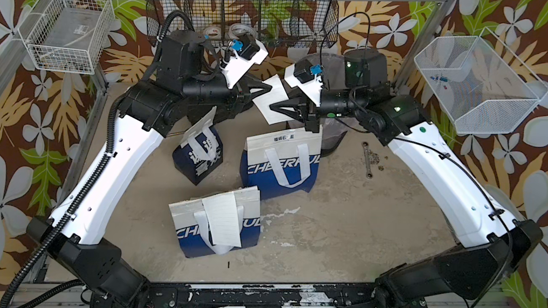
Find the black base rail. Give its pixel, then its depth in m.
(360, 301), 0.758 m
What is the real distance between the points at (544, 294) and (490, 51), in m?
0.57
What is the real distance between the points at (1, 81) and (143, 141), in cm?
47.0
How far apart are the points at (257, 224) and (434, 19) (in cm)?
88.3
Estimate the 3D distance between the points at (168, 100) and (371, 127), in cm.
33.5
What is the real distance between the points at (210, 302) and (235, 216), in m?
0.26
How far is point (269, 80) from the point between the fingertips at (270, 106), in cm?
7.5
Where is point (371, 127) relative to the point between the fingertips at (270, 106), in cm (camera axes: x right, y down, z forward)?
15.3, 3.8, -13.8
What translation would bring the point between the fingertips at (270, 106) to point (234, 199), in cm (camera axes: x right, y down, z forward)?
-7.7, 20.0, 1.3
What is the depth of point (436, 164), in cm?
45.7
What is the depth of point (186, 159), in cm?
86.1
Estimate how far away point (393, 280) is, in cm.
63.9
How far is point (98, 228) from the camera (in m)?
0.42
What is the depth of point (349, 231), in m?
0.87
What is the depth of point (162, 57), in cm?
47.7
